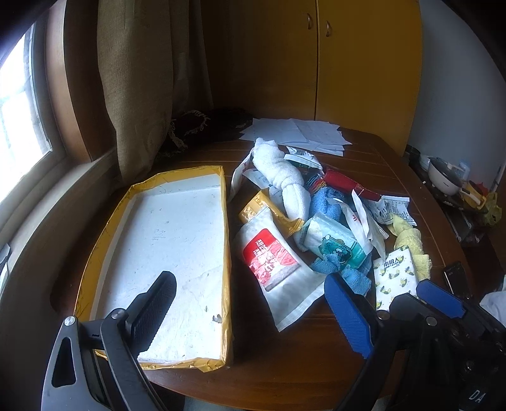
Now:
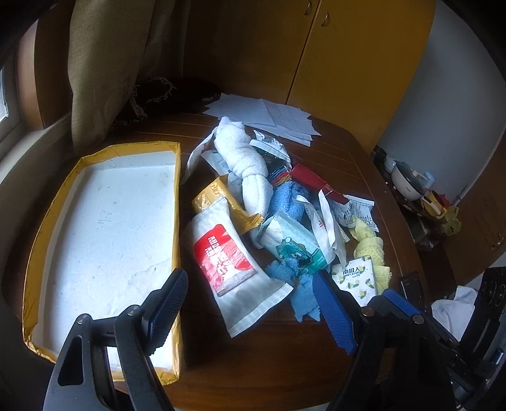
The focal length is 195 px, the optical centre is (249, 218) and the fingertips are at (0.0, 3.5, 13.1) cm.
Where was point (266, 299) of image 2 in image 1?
[311, 293]
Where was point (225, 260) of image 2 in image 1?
[271, 258]
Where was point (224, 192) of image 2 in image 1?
[266, 203]
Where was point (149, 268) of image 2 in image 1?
[202, 274]
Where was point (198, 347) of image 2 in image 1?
[248, 342]
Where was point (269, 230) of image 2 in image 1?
[310, 231]
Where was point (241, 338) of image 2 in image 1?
[288, 332]
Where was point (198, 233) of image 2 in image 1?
[246, 239]
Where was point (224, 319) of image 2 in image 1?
[273, 315]
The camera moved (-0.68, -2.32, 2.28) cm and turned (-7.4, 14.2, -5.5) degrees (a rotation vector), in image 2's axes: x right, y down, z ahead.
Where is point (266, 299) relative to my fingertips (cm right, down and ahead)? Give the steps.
In image 1: (311, 293)
Lens distortion: small
Without the rotation = (311, 293) rotated by (7.4, -14.2, 5.5) degrees = (254, 266)
Disparity in y = 266 - 299 = -33 px
Pixels from centre = 266 - 218 = 48 px
Depth = (focal length × move down - pixels from centre × move ahead) / disparity = (195 × (-2.32) - 48 × 2.28) / (-33) = (-452.4 - 109.44) / (-33) = -561.84 / (-33) = 17.0 cm
Right of the camera ≈ 1.5 cm
Down from the camera ≈ 7.6 cm
Offset = (right, down, depth) - fingertips = (1.5, 7.6, 17.0) - (0.0, 3.5, 13.1) = (1.5, 4.1, 3.9) cm
Between the fingers? no
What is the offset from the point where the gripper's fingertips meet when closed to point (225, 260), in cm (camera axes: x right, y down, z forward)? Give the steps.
In image 1: (271, 258)
Lens distortion: small
Without the rotation = (271, 258) rotated by (7.4, -14.2, 5.5) degrees = (220, 232)
Disparity in y = 232 - 260 = -28 px
Pixels from centre = 232 - 218 = 14 px
Depth = (focal length × move down - pixels from centre × move ahead) / disparity = (195 × (-2.32) - 14 × 2.28) / (-28) = (-452.4 - 31.92) / (-28) = -484.32 / (-28) = 17.3 cm
Right of the camera = (x - centre x) × depth / focal length = (225 - 249) × 17.3 / 195 = -2.1 cm
Down from the camera = (y - centre y) × depth / focal length = (260 - 218) × 17.3 / 195 = 3.7 cm
Offset = (right, down, depth) - fingertips = (-2.1, 3.7, 17.3) - (0.0, 3.5, 13.1) = (-2.1, 0.2, 4.2) cm
Between the fingers? no
